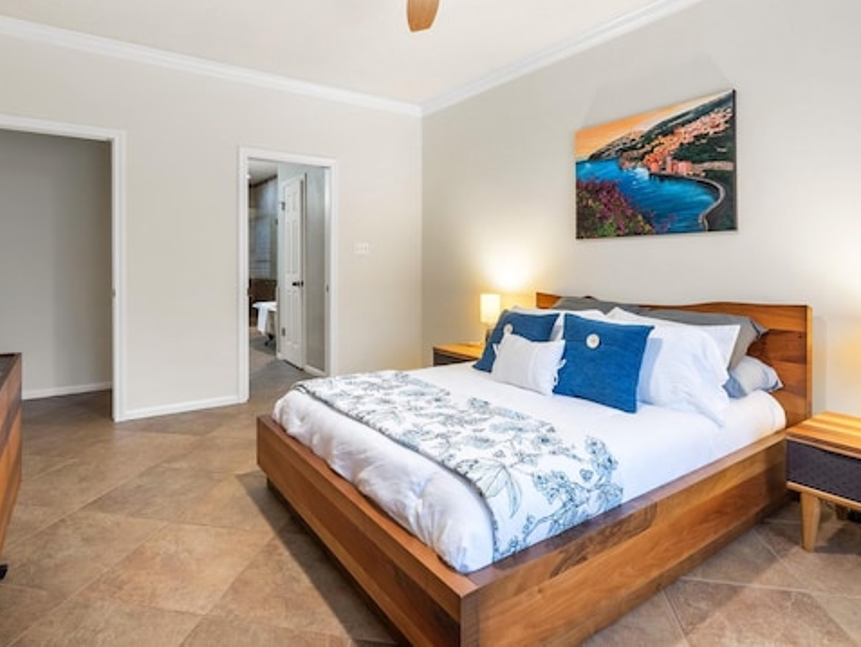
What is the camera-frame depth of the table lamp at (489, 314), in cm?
394.1
